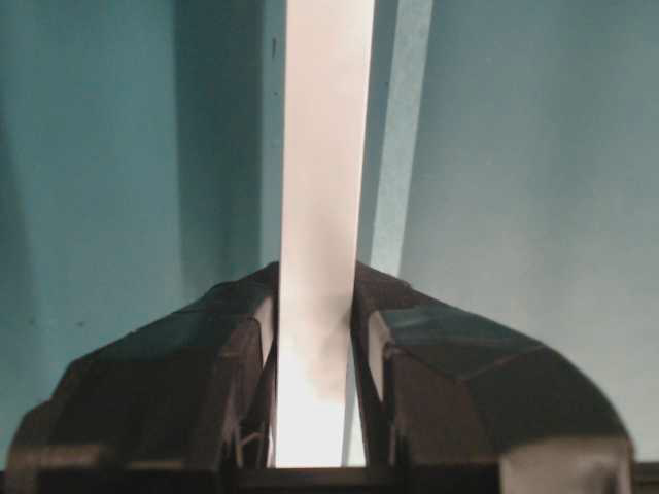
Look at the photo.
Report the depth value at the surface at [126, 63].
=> 0.235 metres
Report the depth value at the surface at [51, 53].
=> 0.233 metres
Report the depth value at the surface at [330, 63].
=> 0.121 metres
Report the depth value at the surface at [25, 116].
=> 0.240 metres
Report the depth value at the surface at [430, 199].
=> 0.254 metres
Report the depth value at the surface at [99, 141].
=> 0.243 metres
